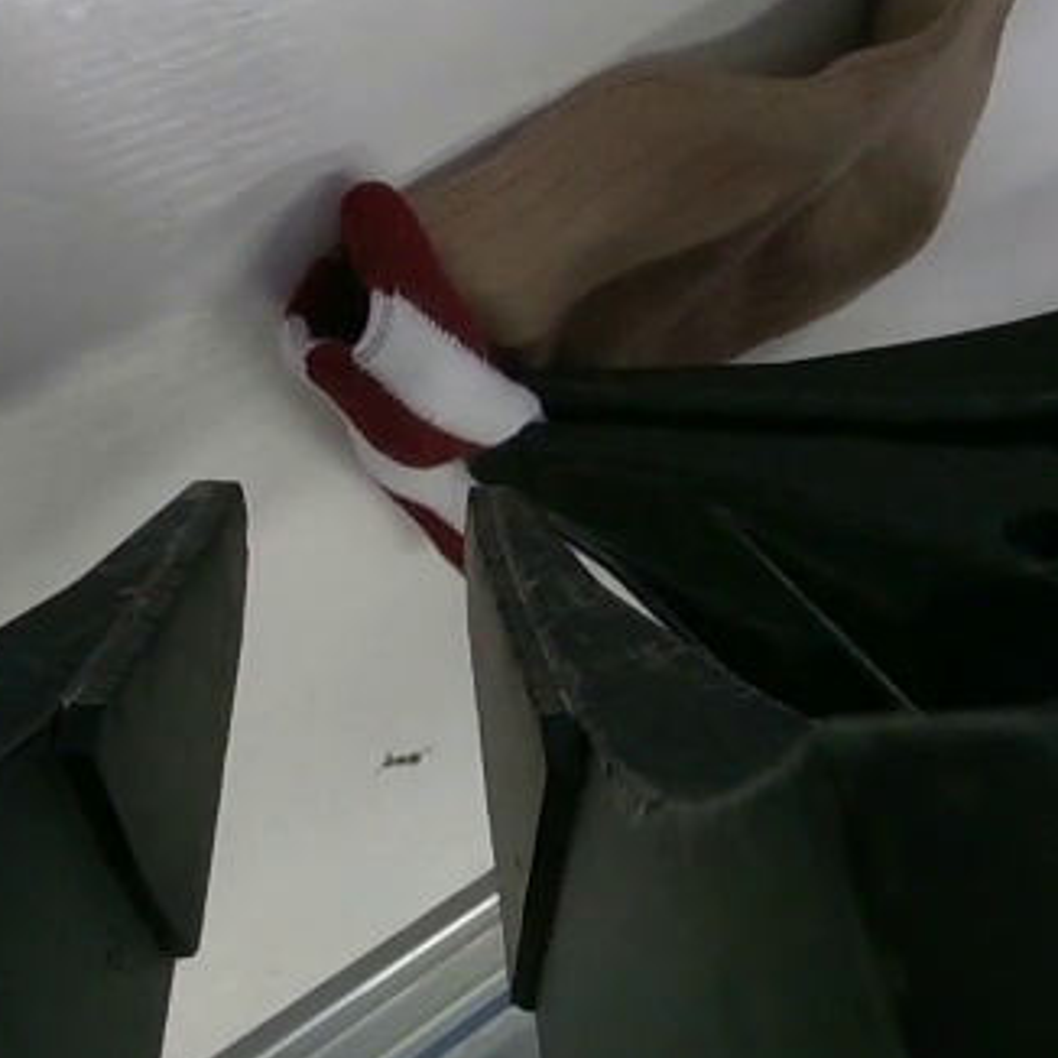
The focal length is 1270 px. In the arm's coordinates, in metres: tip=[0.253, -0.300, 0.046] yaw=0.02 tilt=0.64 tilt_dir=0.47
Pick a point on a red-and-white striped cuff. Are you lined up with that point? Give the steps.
Red-and-white striped cuff: pixel (381, 332)
Where the gripper would land if it went straight down: (211, 358)
Gap right in the picture ~ 0.017 m
Gap up in the picture ~ 0.006 m
Picture right, in the arm's axes = (cos(yaw), sin(yaw)) = (cos(0.02), sin(0.02)) = (1.000, 0.020)
Picture up, in the arm's axes = (-sin(yaw), cos(yaw)) = (-0.020, 1.000)
Move = gap right * picture right + gap up * picture up = 0.017 * (1.000, 0.020) + 0.006 * (-0.020, 1.000) = (0.017, 0.006) m
Goal = tip + move = (0.253, -0.300) + (0.017, 0.006) = (0.270, -0.294) m
Distance to move = sqrt(0.017**2 + 0.006**2) = 0.018 m
Lined up (within 0.02 m)? 0.018 < 0.02, so yes
